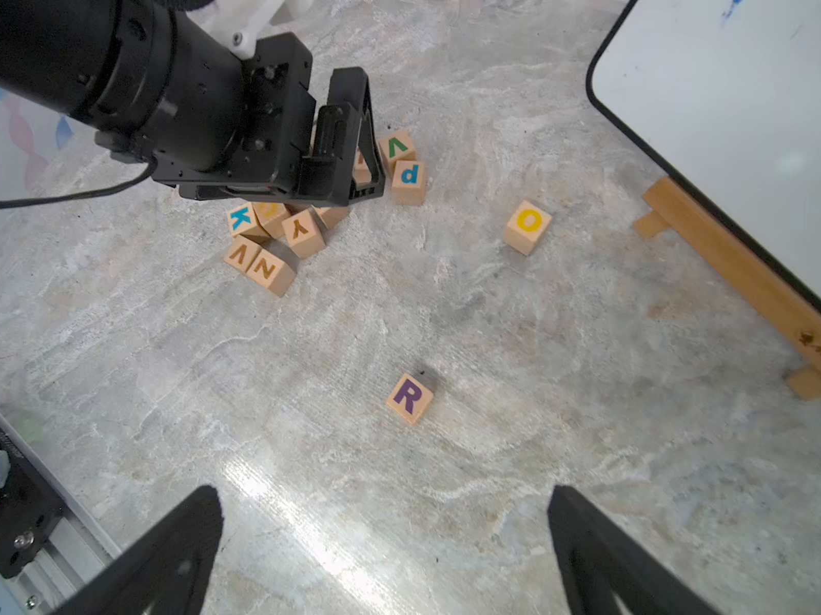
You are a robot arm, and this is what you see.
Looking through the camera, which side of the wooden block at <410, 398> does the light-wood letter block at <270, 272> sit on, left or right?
left
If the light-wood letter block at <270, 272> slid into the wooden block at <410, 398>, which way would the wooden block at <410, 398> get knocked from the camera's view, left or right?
right
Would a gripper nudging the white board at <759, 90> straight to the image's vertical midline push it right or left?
left
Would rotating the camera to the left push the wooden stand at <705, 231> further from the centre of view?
yes
